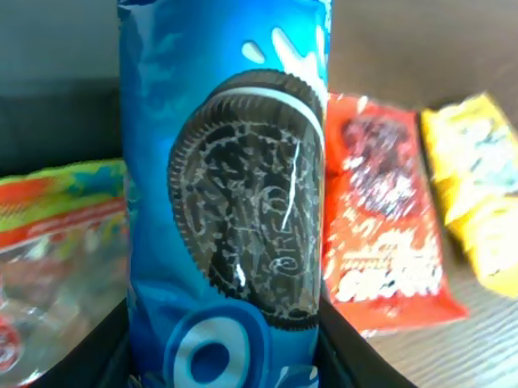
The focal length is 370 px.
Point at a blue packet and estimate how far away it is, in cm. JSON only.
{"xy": [224, 39], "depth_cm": 6.0}
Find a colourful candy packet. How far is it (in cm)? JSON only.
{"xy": [487, 182], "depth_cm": 29.5}
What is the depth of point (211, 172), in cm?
6.1
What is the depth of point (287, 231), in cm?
6.4
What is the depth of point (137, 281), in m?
0.067
